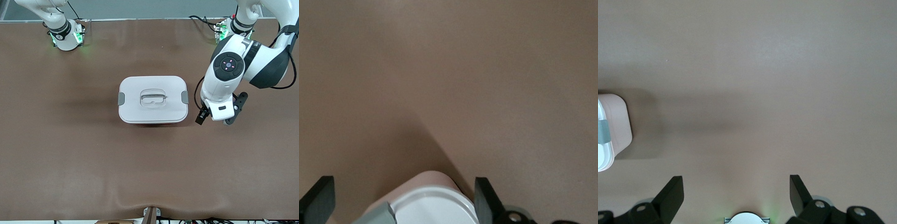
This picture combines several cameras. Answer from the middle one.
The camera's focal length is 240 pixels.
1. Given the gripper's current pointing direction, how far ahead of the fingertips is the white lid located at (426,210)? I need it in centimeters. Use a full sentence.
The along-axis distance from the fingertips to the white lid located at (426,210) works out to 11.8 centimetres.
2. In the gripper's camera frame: up or down to point at the white lid located at (426,210)? Use a full sentence.
In the camera picture, the jaws need to travel toward the white lid located at (426,210) by going down.
3. How far should you strafe to line up with the white lid located at (426,210)? I need it in centimeters. Use a full sentence.
The TCP must translate sideways to align with the white lid located at (426,210), by 1.9 centimetres to the right.
